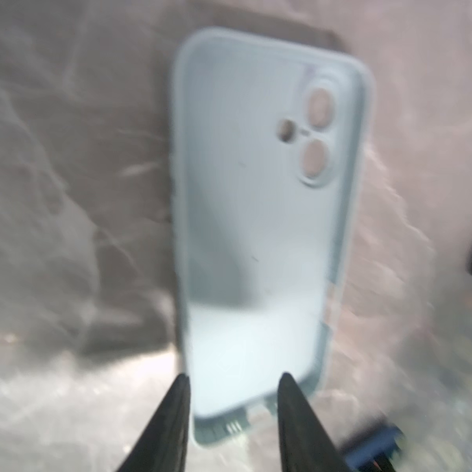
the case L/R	right
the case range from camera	10.3 cm
